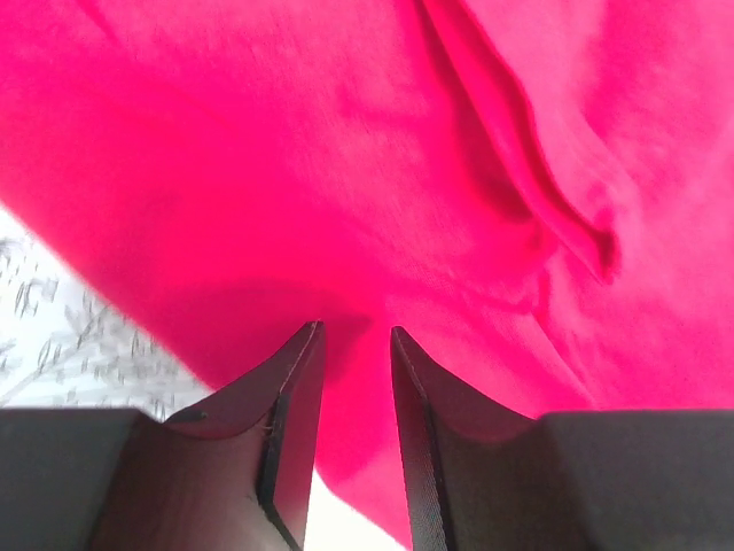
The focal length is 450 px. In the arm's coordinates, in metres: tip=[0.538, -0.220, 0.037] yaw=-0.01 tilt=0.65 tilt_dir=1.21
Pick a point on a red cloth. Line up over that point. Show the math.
Red cloth: at (493, 177)
Going straight down, the gripper lands at: (345, 320)
Error right in the image ≈ 0.053 m
Error up in the image ≈ 0.050 m
Image right, in the arm's axes = (cos(yaw), sin(yaw)) = (cos(-0.01), sin(-0.01)) = (1.000, -0.010)
Image up, in the arm's axes = (-sin(yaw), cos(yaw)) = (0.010, 1.000)
Move = error right × image right + error up × image up = 0.053 × (1.000, -0.010) + 0.050 × (0.010, 1.000) = (0.053, 0.049) m
Target = tip + move = (0.538, -0.220) + (0.053, 0.049) = (0.591, -0.171) m
Length of the move = √(0.053² + 0.049²) = 0.072 m
Lined up to begin with (within 0.02 m)? 0.072 ≥ 0.02, so no
